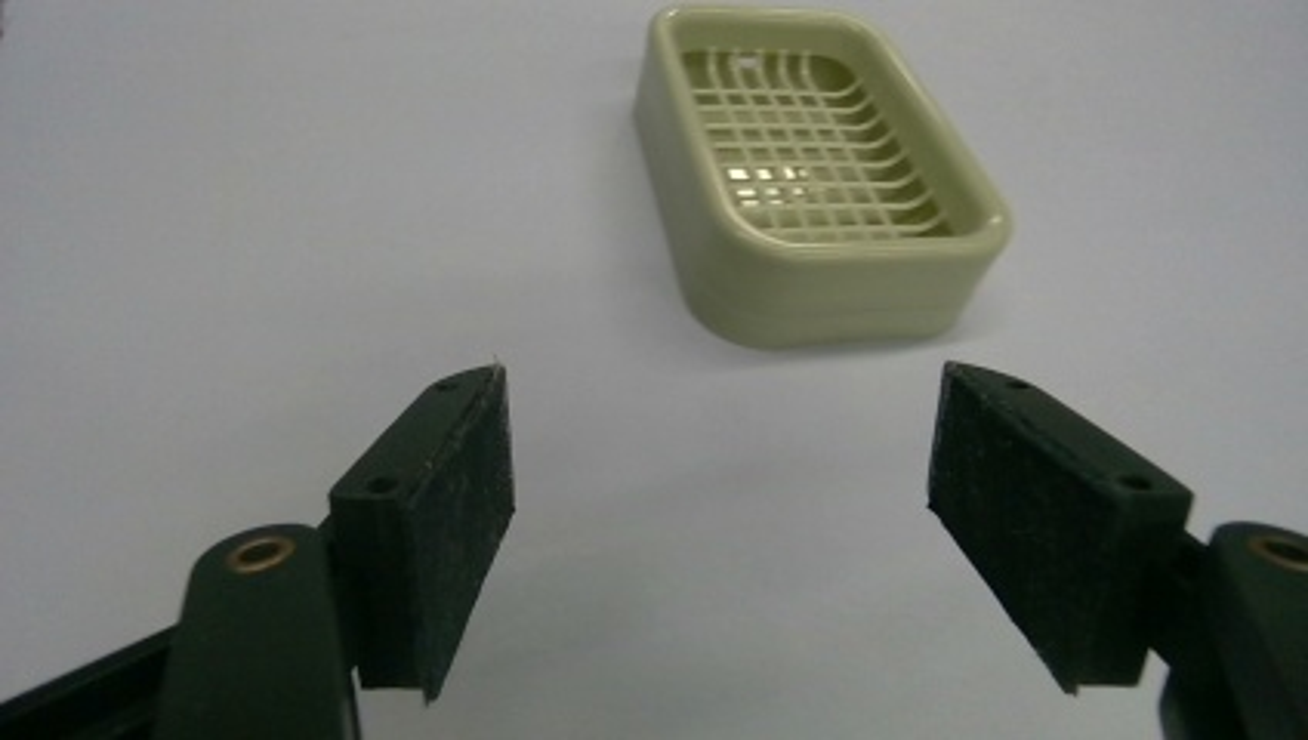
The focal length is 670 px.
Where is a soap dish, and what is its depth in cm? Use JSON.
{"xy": [819, 177], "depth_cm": 20.7}
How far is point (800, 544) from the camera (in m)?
0.15
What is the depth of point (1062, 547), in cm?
7.4
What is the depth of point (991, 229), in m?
0.18
